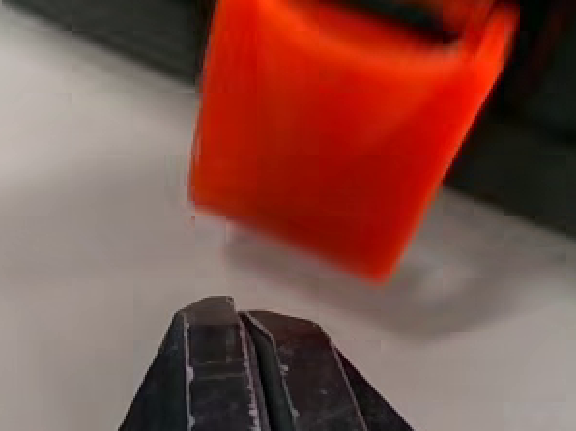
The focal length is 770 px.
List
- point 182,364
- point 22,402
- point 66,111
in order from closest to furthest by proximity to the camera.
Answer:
point 182,364 → point 22,402 → point 66,111

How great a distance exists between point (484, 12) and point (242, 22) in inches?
0.94

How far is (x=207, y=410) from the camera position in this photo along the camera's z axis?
0.068 m

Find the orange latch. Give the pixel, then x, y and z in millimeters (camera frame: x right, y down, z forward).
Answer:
(345, 95), at (5, -11, 76)

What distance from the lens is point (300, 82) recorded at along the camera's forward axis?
0.077 m

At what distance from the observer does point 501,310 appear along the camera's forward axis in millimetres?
107

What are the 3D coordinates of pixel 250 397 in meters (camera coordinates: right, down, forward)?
(-0.003, 0.017, 0.071)

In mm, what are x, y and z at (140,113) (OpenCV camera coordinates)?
(-23, -16, 120)

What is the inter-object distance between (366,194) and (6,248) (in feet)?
0.185

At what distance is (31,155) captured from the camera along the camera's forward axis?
0.116 meters

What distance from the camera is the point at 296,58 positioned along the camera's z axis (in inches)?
2.99

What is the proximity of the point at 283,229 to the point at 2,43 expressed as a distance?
0.066 meters

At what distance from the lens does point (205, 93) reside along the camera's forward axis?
3.25 inches

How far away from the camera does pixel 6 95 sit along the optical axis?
0.395ft

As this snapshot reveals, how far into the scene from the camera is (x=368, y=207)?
0.269 feet

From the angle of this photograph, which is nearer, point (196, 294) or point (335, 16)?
point (335, 16)

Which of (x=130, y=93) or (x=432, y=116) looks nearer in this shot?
(x=432, y=116)
